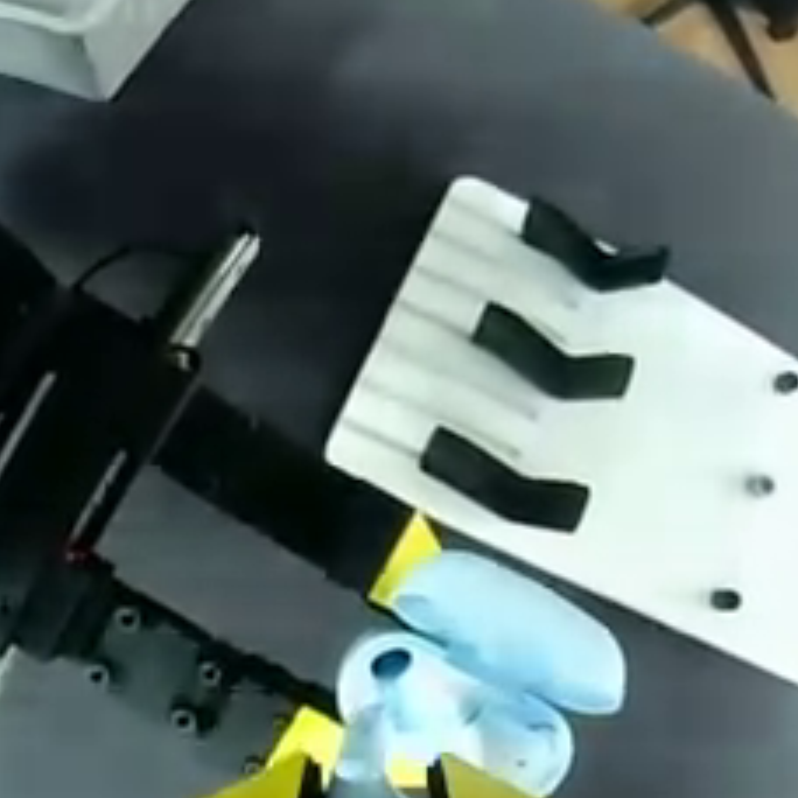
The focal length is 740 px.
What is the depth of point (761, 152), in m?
0.383
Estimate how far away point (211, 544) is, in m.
0.307
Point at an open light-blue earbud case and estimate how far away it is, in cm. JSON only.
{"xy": [509, 638], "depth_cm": 13.4}
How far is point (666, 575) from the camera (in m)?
0.330
